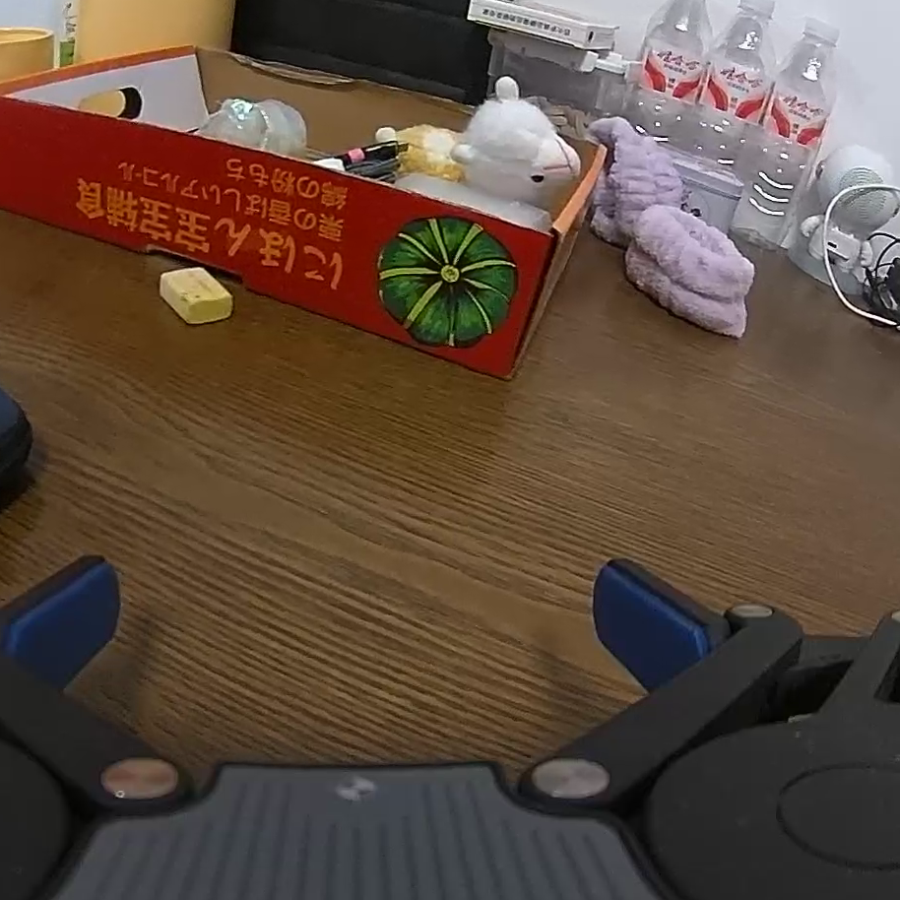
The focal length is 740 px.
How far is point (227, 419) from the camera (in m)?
0.262
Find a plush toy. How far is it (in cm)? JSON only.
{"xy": [513, 153], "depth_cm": 35.7}
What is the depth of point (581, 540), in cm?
24.0
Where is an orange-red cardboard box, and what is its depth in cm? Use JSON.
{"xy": [92, 149], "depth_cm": 33.8}
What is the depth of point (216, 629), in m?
0.187
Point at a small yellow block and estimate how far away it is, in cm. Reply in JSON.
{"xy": [190, 290], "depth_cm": 31.3}
